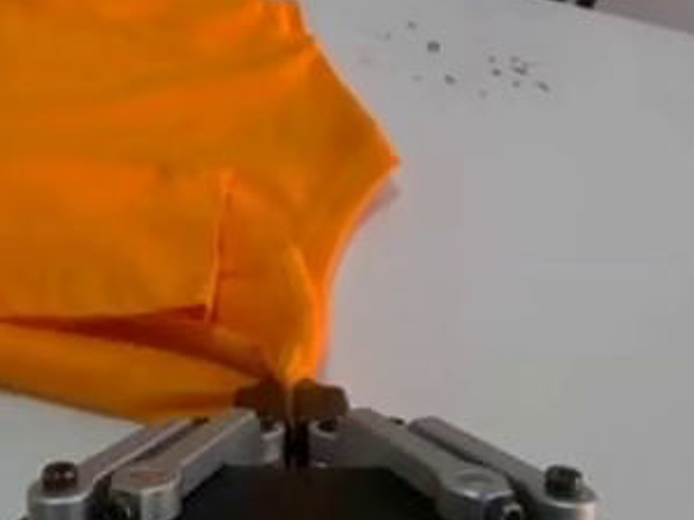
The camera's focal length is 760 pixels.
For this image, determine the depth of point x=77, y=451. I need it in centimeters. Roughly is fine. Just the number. 21
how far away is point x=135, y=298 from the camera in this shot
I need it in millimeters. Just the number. 258
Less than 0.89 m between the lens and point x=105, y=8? Yes
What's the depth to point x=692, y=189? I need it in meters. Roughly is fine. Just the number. 0.42
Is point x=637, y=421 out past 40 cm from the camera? No
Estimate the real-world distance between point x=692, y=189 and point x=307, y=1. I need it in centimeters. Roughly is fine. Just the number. 26
